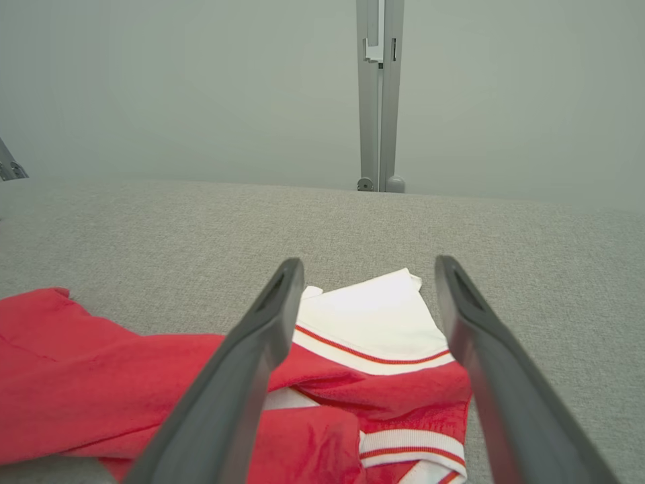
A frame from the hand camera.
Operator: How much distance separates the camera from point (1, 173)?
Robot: 98.9 cm
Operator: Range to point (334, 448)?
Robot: 15.5 cm
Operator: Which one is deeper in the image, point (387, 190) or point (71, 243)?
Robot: point (387, 190)
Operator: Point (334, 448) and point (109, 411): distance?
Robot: 11.9 cm
